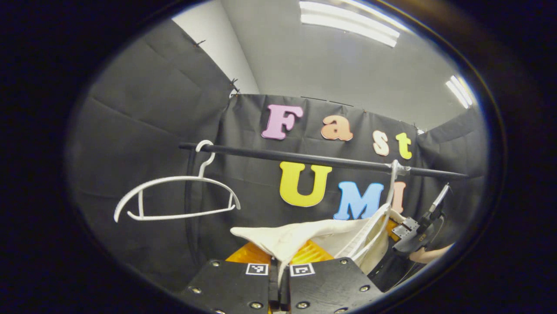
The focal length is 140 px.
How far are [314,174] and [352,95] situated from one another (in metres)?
2.487

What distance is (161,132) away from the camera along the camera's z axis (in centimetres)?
50.7

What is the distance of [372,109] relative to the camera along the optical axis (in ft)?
8.197

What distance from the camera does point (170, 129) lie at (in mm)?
571

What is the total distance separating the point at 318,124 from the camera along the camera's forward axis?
105.5 centimetres

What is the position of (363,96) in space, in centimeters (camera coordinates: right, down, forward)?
(174.9, -145.1, 219.6)

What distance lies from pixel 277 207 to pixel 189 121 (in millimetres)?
844

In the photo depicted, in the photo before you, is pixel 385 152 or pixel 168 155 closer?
pixel 168 155

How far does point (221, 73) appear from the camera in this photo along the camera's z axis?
89.6cm

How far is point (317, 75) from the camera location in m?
2.028

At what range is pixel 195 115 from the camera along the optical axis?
0.752m

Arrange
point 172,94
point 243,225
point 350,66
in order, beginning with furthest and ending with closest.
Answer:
point 350,66, point 243,225, point 172,94

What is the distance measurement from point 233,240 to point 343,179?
91.1 cm

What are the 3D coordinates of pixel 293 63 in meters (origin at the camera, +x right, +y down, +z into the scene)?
(0.268, -1.835, 1.811)

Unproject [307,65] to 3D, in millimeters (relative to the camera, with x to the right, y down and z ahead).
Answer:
(488, -1782, 1811)

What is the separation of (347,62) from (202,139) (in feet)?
7.554

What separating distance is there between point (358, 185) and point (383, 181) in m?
0.254

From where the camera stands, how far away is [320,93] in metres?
2.589

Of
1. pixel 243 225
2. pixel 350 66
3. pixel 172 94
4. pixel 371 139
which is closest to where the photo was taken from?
pixel 172 94

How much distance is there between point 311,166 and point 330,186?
0.688 feet

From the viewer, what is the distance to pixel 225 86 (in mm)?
1017

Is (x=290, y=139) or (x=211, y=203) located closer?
(x=211, y=203)

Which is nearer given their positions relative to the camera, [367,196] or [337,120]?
[367,196]
